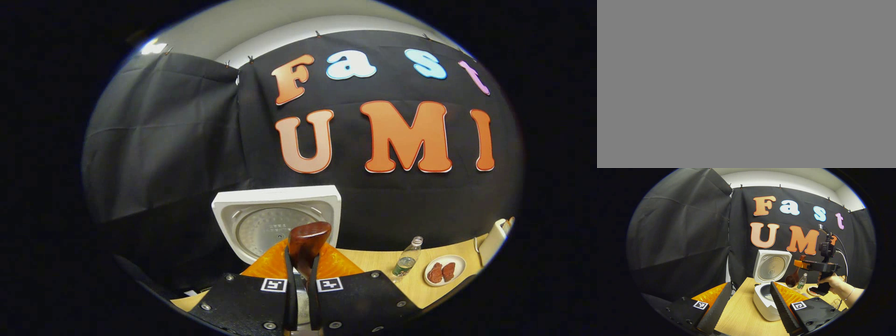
What's the distance from my viewpoint to the spot at (803, 284)?
(A) 52.8 cm
(B) 115.1 cm
A
Find the depth of the spot at (766, 264).
(A) 26.3 cm
(B) 47.6 cm
B
Could you check if the spot at (817, 234) is closer to the camera than 42 cm?
(A) No
(B) Yes
A
In the actual world, the spot at (752, 252) is how far from the spot at (771, 221)?
(A) 45.8 cm
(B) 29.2 cm
(C) 71.9 cm
(D) 112.7 cm
A
camera to the spot at (754, 227) distance pls
(A) 153.7 cm
(B) 89.7 cm
(C) 263.6 cm
B
distance from camera to the spot at (717, 260)?
(A) 146.3 cm
(B) 50.6 cm
(C) 86.0 cm
(D) 29.7 cm
C
